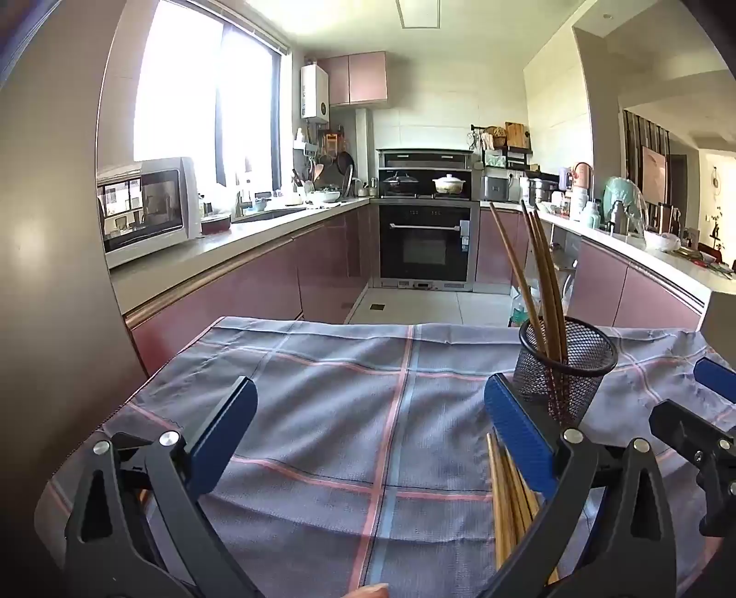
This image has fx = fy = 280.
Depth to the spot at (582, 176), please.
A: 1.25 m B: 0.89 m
A
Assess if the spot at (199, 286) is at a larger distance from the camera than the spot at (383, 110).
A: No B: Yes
A
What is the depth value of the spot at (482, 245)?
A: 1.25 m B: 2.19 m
B
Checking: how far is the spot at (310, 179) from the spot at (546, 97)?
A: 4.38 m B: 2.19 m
B
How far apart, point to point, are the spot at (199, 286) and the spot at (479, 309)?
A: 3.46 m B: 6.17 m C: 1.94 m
C
